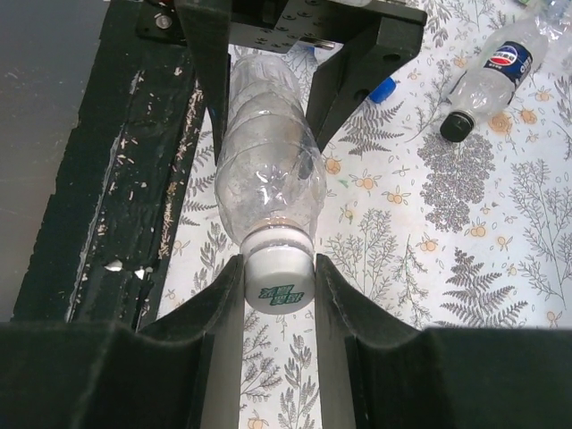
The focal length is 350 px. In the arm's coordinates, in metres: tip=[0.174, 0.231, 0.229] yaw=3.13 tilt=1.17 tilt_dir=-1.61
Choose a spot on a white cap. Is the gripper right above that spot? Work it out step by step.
White cap: pixel (279, 267)
Where the gripper would land: (283, 263)
Error right in the picture ≈ -0.003 m
Error up in the picture ≈ -0.005 m
Picture right, in the arm's axes = (cos(yaw), sin(yaw)) = (cos(3.13), sin(3.13)) = (-1.000, 0.012)
Picture up, in the arm's axes = (-sin(yaw), cos(yaw)) = (-0.012, -1.000)
Move = error right × picture right + error up × picture up = -0.003 × (-1.000, 0.012) + (-0.005) × (-0.012, -1.000) = (0.003, 0.005) m
Goal = tip + move = (0.174, 0.231) + (0.003, 0.005) = (0.177, 0.236) m
Distance to move = √(0.003² + 0.005²) = 0.006 m
Lined up (within 0.02 m)? 0.006 < 0.02, so yes
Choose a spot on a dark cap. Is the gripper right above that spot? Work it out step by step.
Dark cap: pixel (458, 125)
Where the gripper would land: (283, 263)
Error right in the picture ≈ 0.194 m
Error up in the picture ≈ 0.180 m
Picture right, in the arm's axes = (cos(yaw), sin(yaw)) = (cos(3.13), sin(3.13)) = (-1.000, 0.012)
Picture up, in the arm's axes = (-sin(yaw), cos(yaw)) = (-0.012, -1.000)
Move = error right × picture right + error up × picture up = 0.194 × (-1.000, 0.012) + 0.180 × (-0.012, -1.000) = (-0.196, -0.178) m
Goal = tip + move = (0.174, 0.231) + (-0.196, -0.178) = (-0.022, 0.053) m
Distance to move = √((-0.196)² + (-0.178)²) = 0.265 m
Lined up (within 0.02 m)? 0.265 ≥ 0.02, so no
